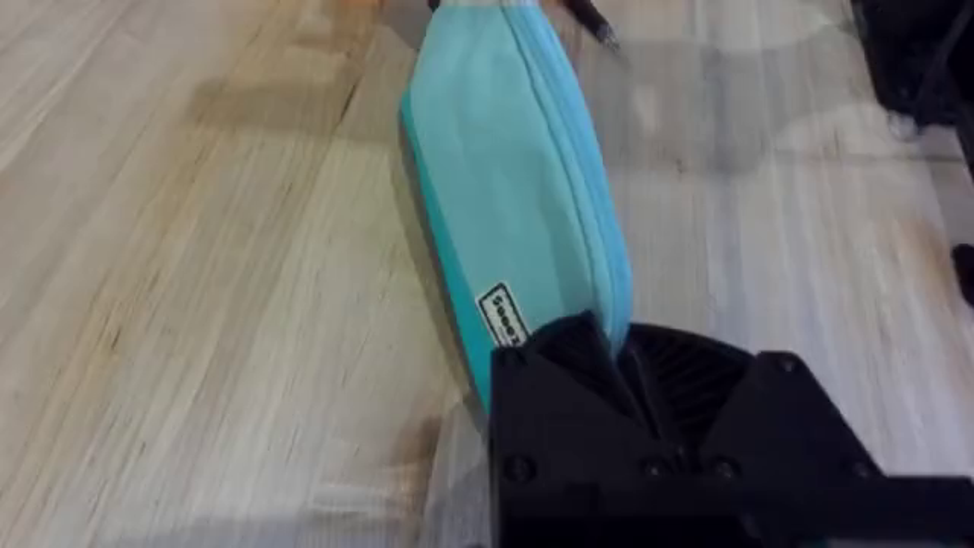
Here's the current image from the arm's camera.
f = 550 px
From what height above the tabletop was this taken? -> 25.7 cm
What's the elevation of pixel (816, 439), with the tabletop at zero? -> 18.0 cm
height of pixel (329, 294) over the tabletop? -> 0.0 cm
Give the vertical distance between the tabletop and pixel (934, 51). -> 2.3 cm
